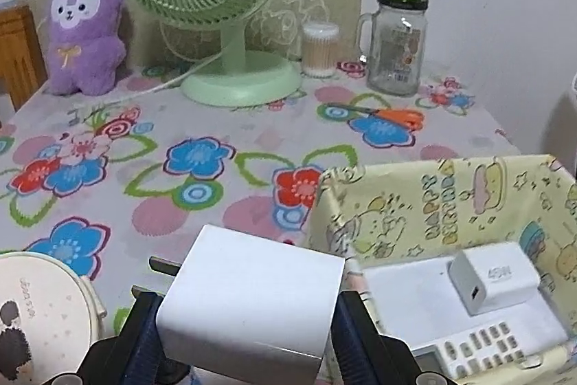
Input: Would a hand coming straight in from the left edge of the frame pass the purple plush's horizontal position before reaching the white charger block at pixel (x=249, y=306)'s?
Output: yes
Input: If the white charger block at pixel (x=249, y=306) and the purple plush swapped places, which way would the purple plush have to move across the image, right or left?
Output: right
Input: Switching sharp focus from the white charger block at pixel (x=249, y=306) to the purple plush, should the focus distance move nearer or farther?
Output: farther
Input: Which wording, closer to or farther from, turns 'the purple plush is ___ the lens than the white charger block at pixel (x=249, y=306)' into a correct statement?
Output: farther from
